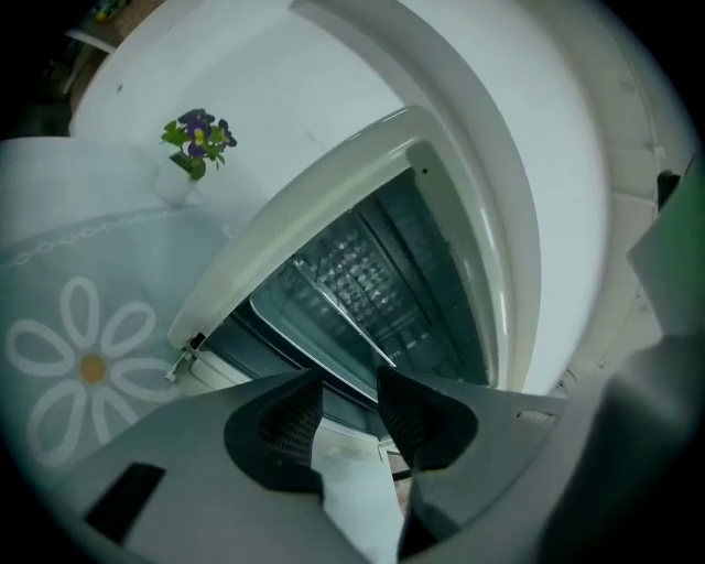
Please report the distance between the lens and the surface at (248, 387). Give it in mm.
about 64 mm
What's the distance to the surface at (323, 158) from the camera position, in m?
about 0.066 m
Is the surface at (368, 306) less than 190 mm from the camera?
no
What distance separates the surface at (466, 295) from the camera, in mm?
about 123 mm
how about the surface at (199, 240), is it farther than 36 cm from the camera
no
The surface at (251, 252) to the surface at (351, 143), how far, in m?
about 0.073 m
